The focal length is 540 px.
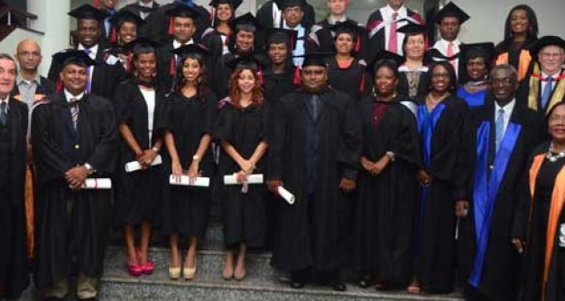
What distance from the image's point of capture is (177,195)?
3743 mm

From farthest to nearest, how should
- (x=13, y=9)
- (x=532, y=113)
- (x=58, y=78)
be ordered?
(x=13, y=9) > (x=58, y=78) > (x=532, y=113)

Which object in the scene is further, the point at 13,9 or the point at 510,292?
the point at 13,9

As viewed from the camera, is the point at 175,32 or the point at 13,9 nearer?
the point at 175,32

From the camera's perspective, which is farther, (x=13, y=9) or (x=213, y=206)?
(x=13, y=9)

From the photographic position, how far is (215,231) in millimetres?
4293

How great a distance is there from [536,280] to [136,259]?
2592mm

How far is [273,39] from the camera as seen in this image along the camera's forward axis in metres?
4.08

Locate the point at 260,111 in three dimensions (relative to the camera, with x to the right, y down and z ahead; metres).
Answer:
(-0.15, -0.27, 3.72)

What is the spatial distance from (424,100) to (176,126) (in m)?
1.73

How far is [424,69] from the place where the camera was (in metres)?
3.98

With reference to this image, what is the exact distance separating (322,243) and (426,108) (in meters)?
1.16

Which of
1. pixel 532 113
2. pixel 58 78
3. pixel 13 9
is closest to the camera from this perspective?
pixel 532 113

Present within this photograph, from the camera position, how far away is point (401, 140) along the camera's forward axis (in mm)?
3626

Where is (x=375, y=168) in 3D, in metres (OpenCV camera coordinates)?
(0.62, 0.12, 3.64)

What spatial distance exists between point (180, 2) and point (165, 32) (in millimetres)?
344

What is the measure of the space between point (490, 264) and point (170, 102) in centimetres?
234

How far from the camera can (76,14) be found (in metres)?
4.41

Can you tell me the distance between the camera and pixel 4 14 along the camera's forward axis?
5.86m

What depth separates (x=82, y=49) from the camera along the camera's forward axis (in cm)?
436

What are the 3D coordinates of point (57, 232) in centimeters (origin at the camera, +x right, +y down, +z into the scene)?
(-145, 53, 338)

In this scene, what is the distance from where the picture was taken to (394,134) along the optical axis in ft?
12.0

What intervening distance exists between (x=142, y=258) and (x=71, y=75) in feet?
4.59
